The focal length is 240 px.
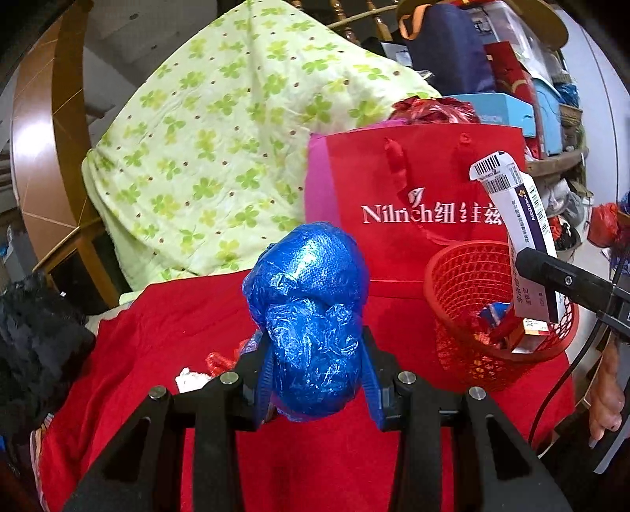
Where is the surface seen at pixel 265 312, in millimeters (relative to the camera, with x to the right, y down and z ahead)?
(-22, 19, 106)

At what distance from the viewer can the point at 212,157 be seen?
2.927 ft

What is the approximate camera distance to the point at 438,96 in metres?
0.484

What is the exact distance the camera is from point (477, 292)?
359 mm

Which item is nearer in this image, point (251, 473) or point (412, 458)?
point (412, 458)

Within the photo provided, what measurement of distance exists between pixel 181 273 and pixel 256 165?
0.549m

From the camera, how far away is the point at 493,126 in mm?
243

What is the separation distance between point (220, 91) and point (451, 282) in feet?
3.682

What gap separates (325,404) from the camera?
0.303ft

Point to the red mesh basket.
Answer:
(465, 284)

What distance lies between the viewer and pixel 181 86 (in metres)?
0.734

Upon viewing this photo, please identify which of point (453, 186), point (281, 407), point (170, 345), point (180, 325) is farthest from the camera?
point (180, 325)

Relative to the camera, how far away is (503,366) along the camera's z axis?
0.587ft

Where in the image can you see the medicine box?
(524, 229)

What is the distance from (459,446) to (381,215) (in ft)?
1.319

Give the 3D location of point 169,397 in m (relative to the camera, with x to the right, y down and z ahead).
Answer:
(-0.049, 0.043, 0.062)

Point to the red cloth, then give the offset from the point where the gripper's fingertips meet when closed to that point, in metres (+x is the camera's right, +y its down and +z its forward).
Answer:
[197,327], offset (-0.310, 0.119, 0.450)

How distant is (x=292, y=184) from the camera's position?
0.905m

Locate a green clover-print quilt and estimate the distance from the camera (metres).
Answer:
[221, 138], 0.876 metres

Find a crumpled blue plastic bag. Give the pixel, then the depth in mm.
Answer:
(311, 315), 103 mm

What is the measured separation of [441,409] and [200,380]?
0.444 m

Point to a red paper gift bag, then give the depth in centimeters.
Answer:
(414, 189), 36.4 centimeters

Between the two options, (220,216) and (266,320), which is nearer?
(266,320)
